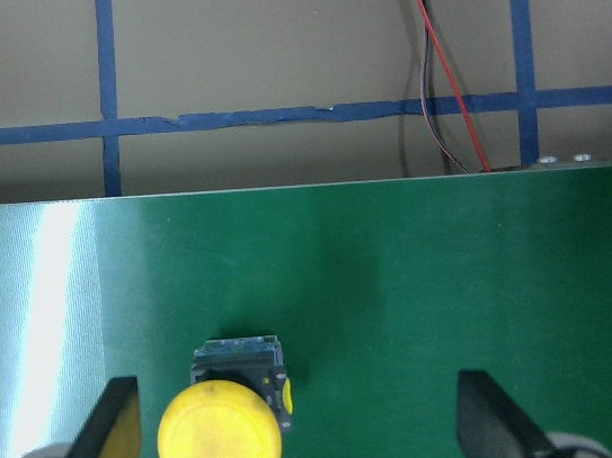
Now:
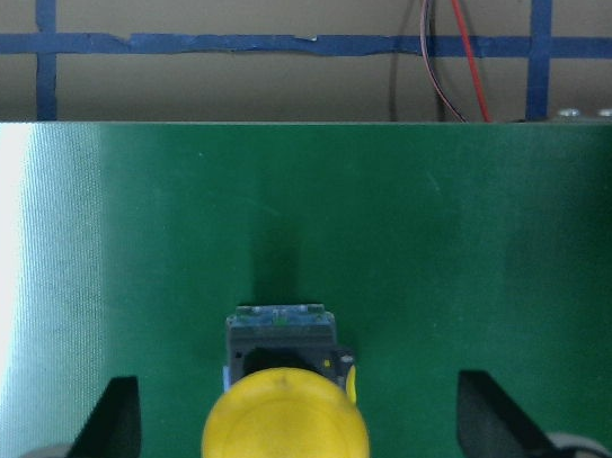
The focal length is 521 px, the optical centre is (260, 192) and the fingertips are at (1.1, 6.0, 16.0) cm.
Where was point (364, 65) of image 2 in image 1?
[376, 127]
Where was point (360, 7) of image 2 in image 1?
[368, 79]
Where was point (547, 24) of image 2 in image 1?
[531, 80]
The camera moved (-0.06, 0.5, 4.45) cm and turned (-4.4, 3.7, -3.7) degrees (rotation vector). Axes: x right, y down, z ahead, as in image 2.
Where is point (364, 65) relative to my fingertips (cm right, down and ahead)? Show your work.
In image 1: (376, 127)
Lens distortion: small
With the camera's turn undone = (376, 127) rotated by (4.4, -3.7, 3.7) degrees = (348, 94)
Shift in y = 94 - 65 = 29 px
Pixels from centre = 94 - 192 = -98 px
Depth = (focal length * move down - pixels from centre * move ahead) / shift = (521 * 0.5 - (-98) * 4.45) / 29 = (260.5 - (-436.1)) / 29 = 696.6 / 29 = 24.0 cm
Right of the camera = (x - centre x) * depth / focal length = (364 - 260) * 24.0 / 521 = 4.8 cm
Down from the camera = (y - centre y) * depth / focal length = (65 - 192) * 24.0 / 521 = -5.9 cm
Offset = (right, down, depth) - fingertips = (4.8, -5.9, 24.0) - (1.1, 6.0, 16.0) = (3.7, -11.9, 8.0) cm
Between the fingers? no
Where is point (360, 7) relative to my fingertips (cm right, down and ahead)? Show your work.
In image 1: (368, 79)
Lens distortion: small
With the camera's turn undone = (368, 79) rotated by (4.4, -3.7, 3.7) degrees = (343, 44)
Shift in y = 44 - 7 = 37 px
Pixels from centre = 44 - 192 = -148 px
Depth = (focal length * move down - pixels from centre * move ahead) / shift = (521 * 0.5 - (-148) * 4.45) / 37 = (260.5 - (-658.6)) / 37 = 919.1 / 37 = 24.8 cm
Right of the camera = (x - centre x) * depth / focal length = (360 - 260) * 24.8 / 521 = 4.8 cm
Down from the camera = (y - centre y) * depth / focal length = (7 - 192) * 24.8 / 521 = -8.8 cm
Offset = (right, down, depth) - fingertips = (4.8, -8.8, 24.8) - (1.1, 6.0, 16.0) = (3.7, -14.8, 8.8) cm
Between the fingers? no
